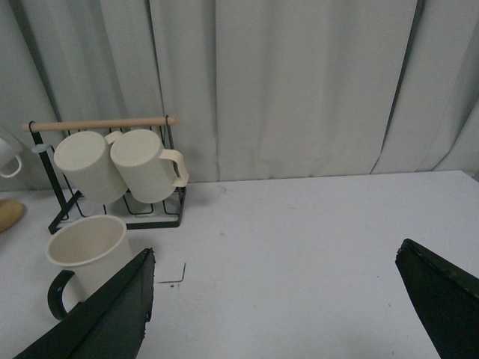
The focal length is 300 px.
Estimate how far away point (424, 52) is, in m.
0.494
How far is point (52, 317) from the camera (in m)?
0.374
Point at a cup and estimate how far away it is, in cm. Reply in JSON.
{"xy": [144, 162], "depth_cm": 42.1}
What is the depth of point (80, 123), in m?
0.483
